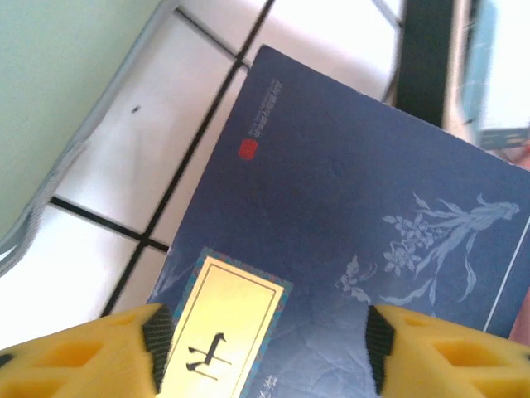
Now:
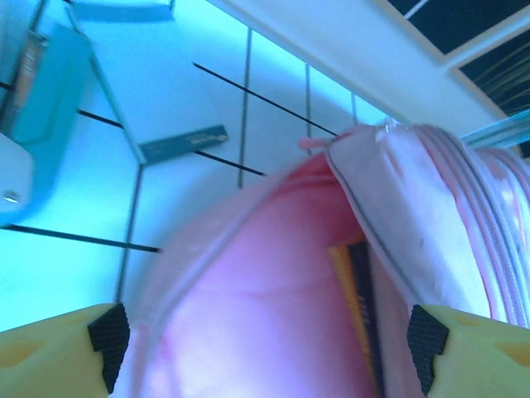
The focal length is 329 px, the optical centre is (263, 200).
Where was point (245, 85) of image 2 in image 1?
out of view
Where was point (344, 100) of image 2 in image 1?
out of view
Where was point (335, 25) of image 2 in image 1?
out of view
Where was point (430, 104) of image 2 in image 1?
out of view
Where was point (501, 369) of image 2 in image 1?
on the gripper
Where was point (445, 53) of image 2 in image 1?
out of view
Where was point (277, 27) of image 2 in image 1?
out of view
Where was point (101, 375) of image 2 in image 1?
on the gripper
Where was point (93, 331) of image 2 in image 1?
on the gripper
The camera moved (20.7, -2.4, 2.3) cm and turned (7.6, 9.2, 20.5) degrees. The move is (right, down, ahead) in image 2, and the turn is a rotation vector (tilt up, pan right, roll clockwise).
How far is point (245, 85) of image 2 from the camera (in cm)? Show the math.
Match in image 1: out of view, so can't triangulate
Depth ≈ 38.0 cm
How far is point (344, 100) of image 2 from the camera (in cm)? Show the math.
Match in image 1: out of view, so can't triangulate
Depth ≈ 50.2 cm
